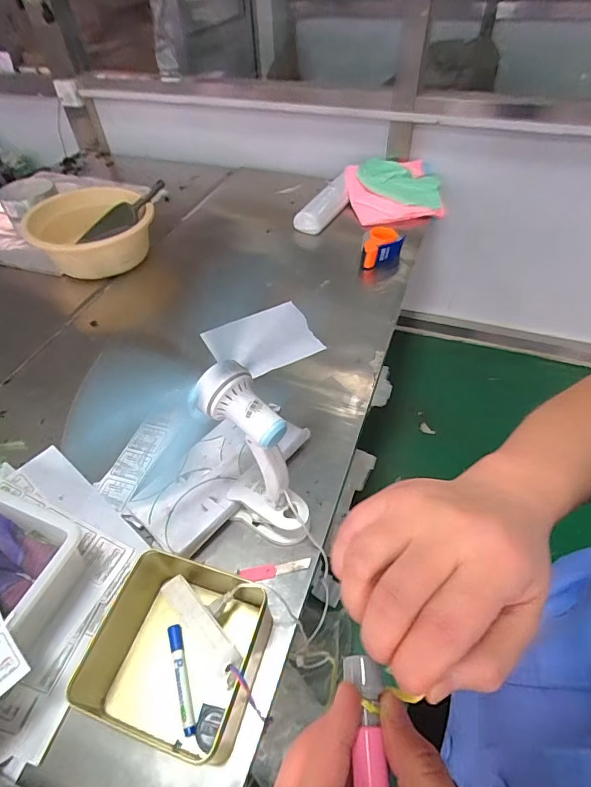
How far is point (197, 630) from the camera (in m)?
0.534
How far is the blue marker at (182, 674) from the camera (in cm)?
55.9
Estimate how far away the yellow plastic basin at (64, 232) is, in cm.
130.8
